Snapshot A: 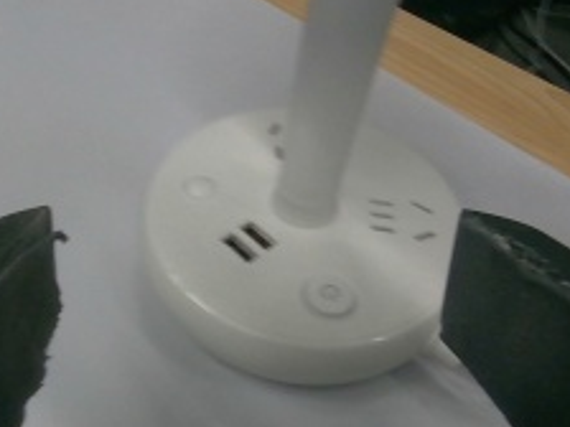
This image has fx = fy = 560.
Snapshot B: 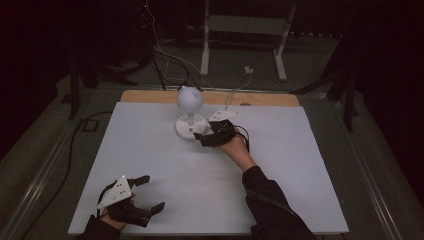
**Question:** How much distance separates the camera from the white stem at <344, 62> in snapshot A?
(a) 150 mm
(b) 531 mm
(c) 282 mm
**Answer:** a

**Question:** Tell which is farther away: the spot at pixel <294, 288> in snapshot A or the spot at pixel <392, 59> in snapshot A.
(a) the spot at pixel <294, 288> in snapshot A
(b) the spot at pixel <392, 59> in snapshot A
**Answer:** b

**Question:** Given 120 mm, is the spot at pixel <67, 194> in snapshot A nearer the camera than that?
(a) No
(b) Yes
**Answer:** a

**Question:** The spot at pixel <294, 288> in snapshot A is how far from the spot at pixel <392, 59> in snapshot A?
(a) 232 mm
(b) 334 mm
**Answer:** a

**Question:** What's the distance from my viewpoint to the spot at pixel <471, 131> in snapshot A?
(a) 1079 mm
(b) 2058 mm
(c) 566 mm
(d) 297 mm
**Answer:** d

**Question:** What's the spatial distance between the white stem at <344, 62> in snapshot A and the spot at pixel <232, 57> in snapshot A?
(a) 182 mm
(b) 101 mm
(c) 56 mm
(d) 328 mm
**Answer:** a

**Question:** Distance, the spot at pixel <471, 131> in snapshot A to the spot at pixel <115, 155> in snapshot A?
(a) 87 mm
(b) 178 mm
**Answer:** b

